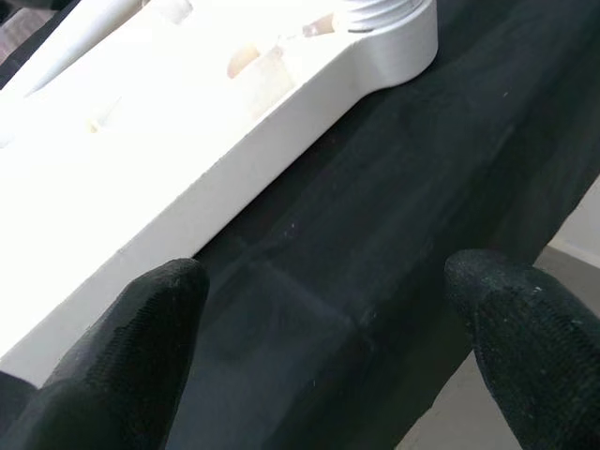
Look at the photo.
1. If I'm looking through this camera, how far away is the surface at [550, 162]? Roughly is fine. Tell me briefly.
Roughly 221 mm.
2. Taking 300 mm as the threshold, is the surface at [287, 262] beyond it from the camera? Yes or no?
no
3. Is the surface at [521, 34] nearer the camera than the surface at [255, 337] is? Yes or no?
no
